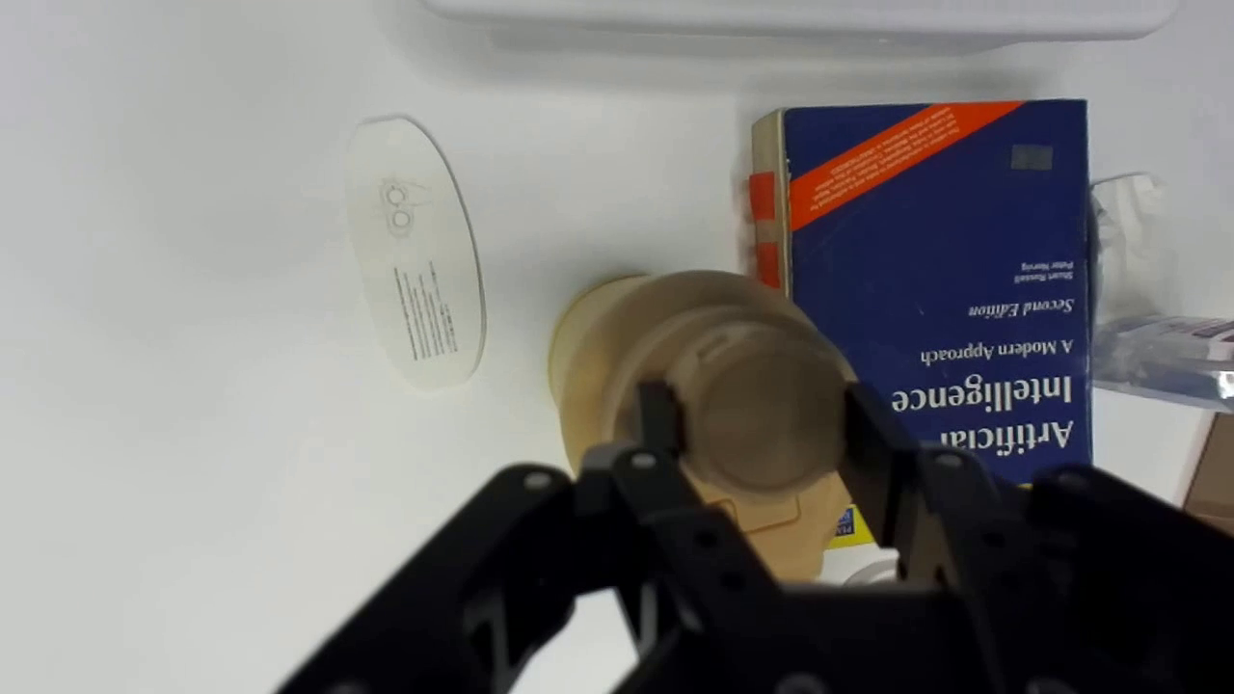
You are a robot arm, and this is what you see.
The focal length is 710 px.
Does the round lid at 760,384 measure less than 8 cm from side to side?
yep

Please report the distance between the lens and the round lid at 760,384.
15.7 cm

